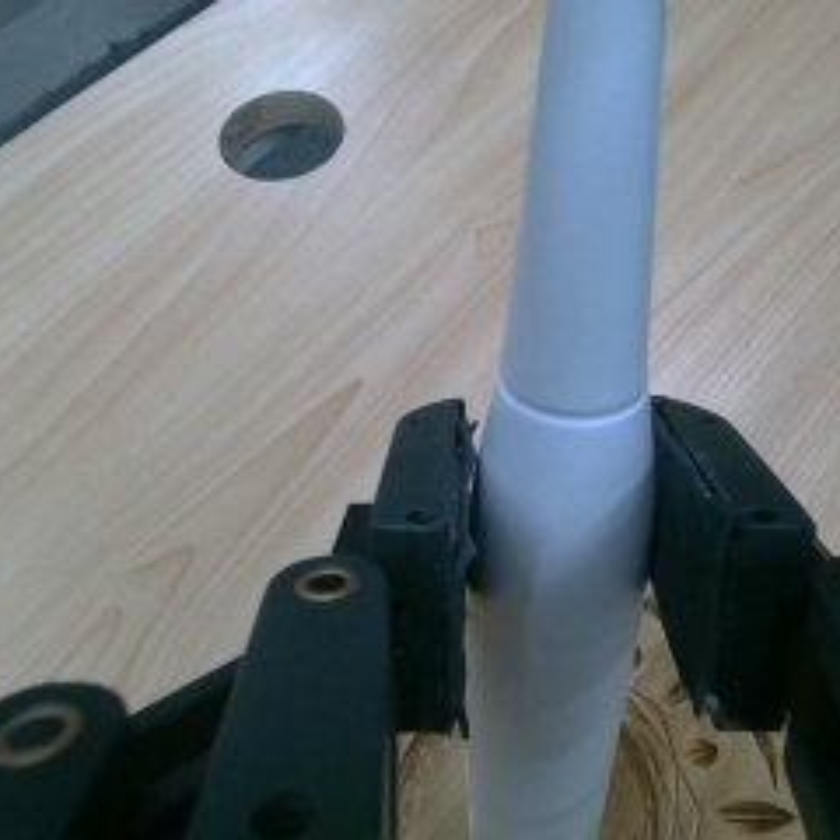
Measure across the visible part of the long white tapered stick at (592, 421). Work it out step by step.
Physical size: about 1.8 cm
Edge pixels: (492, 413), (649, 426)
Size in pixels = sqrt((649 - 492)^2 + (426 - 413)^2) = 158 px
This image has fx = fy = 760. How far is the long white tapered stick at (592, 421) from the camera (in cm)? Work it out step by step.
Depth = focal length * physical size / size in pixels = 760 * 1.8 / 158 = 8.7 cm
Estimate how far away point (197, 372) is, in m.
0.250
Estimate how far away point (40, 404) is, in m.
0.247
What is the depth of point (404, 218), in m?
0.277
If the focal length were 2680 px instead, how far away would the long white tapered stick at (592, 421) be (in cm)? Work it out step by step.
Depth = focal length * physical size / size in pixels = 2680 * 1.8 / 158 = 30.5 cm
